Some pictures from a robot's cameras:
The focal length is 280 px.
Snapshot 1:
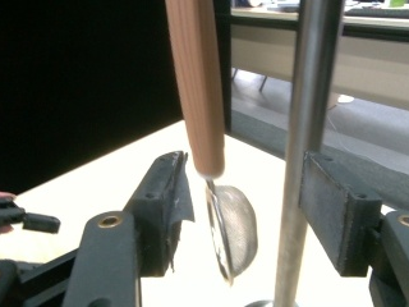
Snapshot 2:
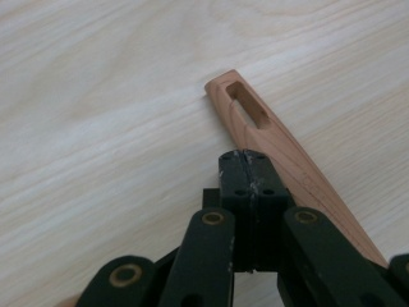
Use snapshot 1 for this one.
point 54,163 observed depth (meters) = 1.37
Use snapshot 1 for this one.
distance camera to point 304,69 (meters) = 0.12
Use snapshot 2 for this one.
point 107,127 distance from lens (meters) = 0.12
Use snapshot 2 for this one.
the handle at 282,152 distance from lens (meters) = 0.10
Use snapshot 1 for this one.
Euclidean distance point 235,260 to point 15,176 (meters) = 1.40
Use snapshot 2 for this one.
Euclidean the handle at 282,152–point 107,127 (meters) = 0.07
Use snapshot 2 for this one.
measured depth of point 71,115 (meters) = 0.12
